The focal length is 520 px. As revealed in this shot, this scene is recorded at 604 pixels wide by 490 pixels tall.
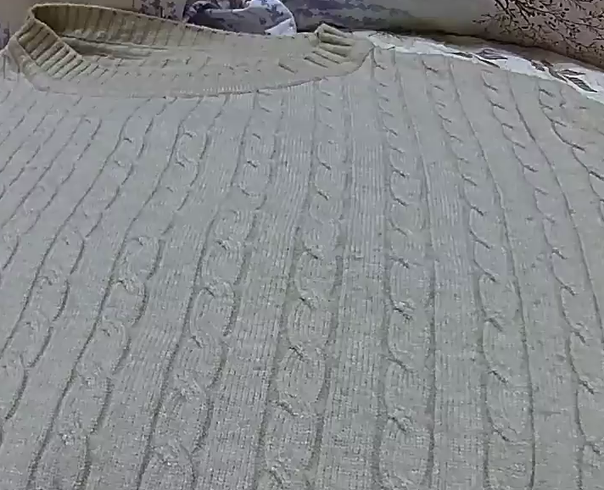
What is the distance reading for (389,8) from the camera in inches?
13.13

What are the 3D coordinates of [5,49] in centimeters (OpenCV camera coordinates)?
(-19.7, -14.7, 30.1)

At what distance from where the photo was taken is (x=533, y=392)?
135 millimetres

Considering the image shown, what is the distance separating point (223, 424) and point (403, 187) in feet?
0.387

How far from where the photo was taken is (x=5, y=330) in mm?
148

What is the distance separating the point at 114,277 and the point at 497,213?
14.2cm

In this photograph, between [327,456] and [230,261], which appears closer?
[327,456]

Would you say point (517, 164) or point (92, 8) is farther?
point (92, 8)

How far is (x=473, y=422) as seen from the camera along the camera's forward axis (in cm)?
12.8

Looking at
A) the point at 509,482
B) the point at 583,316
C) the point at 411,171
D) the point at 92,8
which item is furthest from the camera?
the point at 92,8

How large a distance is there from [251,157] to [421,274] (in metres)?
0.090

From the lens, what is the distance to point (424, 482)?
11.6 cm

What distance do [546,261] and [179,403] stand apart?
134 mm

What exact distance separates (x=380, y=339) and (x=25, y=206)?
150 millimetres

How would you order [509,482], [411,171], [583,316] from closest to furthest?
1. [509,482]
2. [583,316]
3. [411,171]

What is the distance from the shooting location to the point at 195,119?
0.796 ft

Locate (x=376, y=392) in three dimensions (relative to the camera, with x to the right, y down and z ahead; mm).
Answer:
(20, 39, 136)

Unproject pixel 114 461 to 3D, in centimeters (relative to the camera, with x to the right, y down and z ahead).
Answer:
(-4.8, 5.3, 11.9)

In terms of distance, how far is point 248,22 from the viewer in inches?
13.36

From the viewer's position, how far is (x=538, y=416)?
0.128 m

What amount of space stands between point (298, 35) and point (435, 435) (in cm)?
27.4

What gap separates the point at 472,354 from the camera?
0.145 m

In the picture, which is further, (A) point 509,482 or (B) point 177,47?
(B) point 177,47
